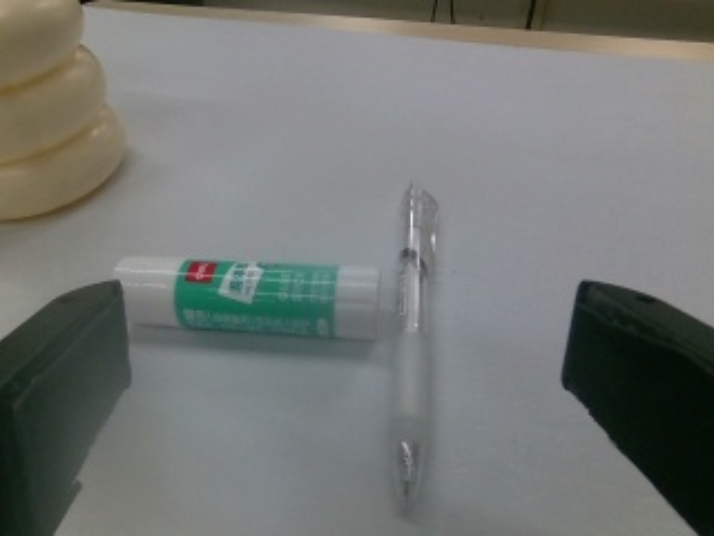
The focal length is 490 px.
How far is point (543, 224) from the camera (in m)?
0.209
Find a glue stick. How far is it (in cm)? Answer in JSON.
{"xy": [309, 300], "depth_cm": 16.2}
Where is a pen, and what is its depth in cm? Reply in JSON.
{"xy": [411, 378], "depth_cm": 15.6}
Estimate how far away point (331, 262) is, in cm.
20.4
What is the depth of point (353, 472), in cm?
13.9
